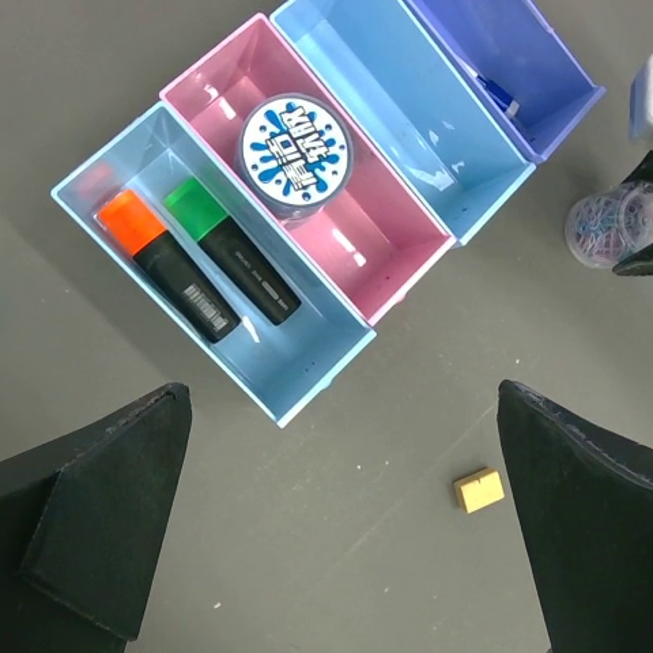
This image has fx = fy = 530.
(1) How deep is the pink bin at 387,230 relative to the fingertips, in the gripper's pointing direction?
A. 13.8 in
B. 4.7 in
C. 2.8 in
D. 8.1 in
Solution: D
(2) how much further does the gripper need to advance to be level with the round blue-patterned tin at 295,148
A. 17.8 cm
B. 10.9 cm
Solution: A
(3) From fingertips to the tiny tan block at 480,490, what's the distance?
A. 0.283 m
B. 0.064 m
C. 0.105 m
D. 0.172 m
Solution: A
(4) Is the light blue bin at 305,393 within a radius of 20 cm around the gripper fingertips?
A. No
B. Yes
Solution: B
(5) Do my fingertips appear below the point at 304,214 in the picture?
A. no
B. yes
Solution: B
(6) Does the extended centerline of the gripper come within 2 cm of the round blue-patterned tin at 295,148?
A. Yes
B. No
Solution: B
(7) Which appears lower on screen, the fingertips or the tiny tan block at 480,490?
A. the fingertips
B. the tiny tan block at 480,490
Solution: B
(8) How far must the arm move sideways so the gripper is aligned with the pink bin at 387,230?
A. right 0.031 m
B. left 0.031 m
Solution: A
